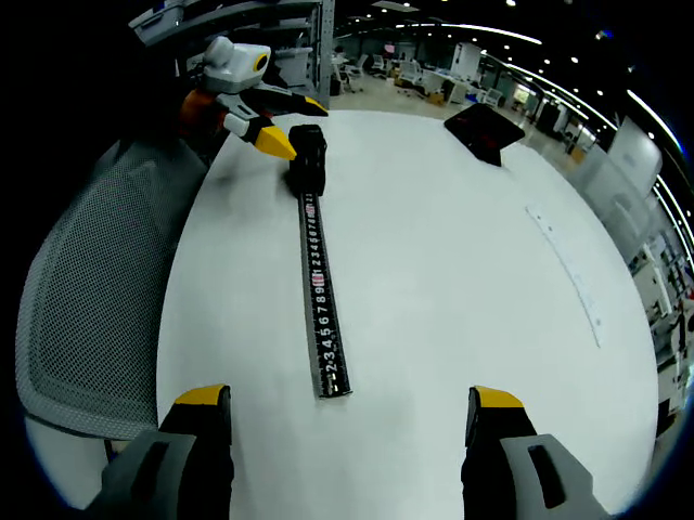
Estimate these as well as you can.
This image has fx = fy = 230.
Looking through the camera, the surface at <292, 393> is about 157 mm away.
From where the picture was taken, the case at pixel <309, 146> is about 252 mm away.
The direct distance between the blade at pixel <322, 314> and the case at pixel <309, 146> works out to 206 mm.
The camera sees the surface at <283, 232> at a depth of 239 mm.
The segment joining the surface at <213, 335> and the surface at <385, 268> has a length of 175 mm.
